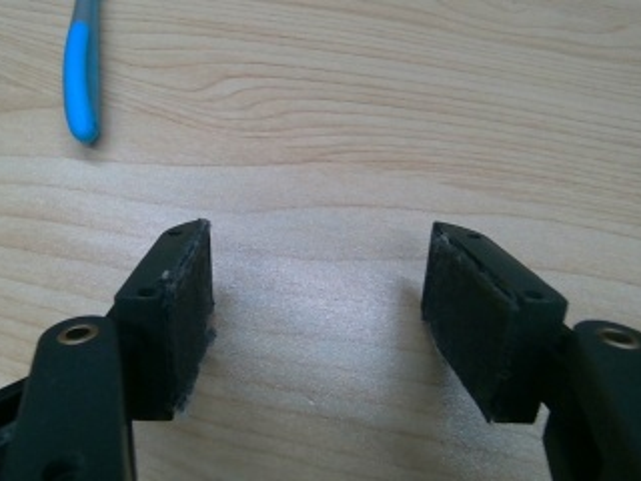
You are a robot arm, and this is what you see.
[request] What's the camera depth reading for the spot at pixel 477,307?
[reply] 7.7 centimetres
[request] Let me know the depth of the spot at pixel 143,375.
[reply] 6.8 centimetres
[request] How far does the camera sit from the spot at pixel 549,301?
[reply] 6.8 centimetres
